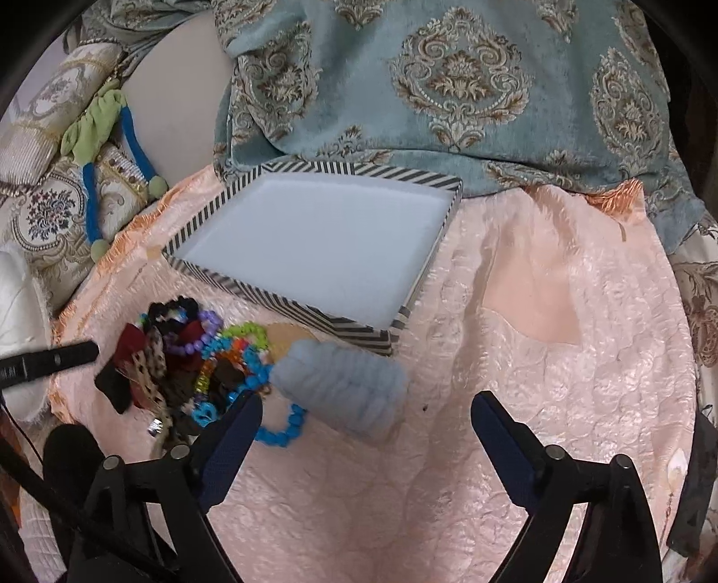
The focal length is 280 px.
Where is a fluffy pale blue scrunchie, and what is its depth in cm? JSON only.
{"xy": [352, 389], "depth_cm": 15.6}
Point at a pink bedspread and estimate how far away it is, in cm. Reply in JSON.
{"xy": [549, 302], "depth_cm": 21.0}
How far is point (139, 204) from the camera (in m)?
0.571
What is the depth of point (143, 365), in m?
0.176
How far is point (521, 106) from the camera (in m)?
0.258
